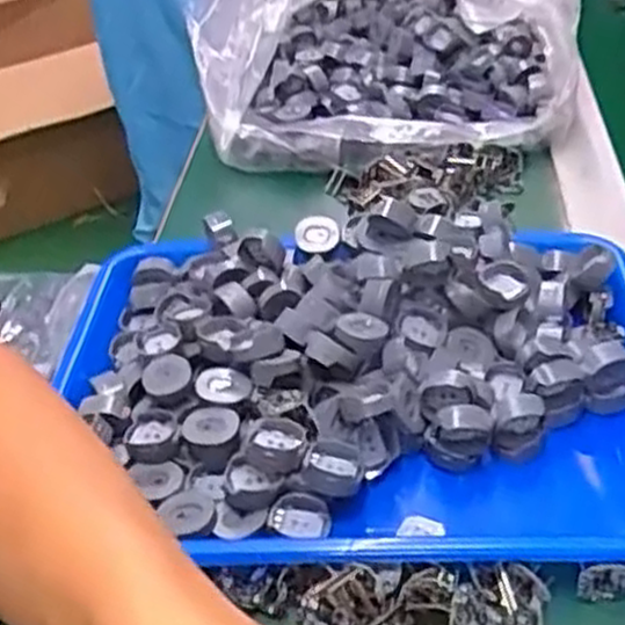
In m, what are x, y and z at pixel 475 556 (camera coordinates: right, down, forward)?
(0.072, 0.106, 0.390)

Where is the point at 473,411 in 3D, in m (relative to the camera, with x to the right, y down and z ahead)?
(0.080, 0.049, 0.442)

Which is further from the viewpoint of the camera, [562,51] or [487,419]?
[562,51]

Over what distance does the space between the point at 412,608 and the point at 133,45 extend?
105.0 cm

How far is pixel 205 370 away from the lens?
18.79 inches

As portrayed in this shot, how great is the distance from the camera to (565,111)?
0.696 metres

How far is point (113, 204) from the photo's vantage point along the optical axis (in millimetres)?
1965

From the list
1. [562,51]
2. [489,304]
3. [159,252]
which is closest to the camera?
[489,304]

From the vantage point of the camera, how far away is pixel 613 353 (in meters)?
0.460

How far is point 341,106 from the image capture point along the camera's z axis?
69.8 centimetres

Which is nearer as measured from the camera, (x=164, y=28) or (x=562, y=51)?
(x=562, y=51)

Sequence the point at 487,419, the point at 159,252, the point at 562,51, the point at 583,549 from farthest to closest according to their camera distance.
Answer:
the point at 562,51, the point at 159,252, the point at 487,419, the point at 583,549

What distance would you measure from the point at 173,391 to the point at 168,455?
0.032 meters

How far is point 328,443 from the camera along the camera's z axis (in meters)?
0.440

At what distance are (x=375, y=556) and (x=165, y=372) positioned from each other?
0.495ft

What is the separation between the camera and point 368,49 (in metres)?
0.756

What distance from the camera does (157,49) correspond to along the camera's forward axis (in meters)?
1.217

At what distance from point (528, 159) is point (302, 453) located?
0.349 meters

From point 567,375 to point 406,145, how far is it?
0.851 ft

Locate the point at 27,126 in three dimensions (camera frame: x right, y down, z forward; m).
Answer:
(-0.566, -0.370, 1.816)

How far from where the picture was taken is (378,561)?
392 millimetres

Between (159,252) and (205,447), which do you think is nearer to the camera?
(205,447)

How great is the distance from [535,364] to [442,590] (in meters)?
0.138
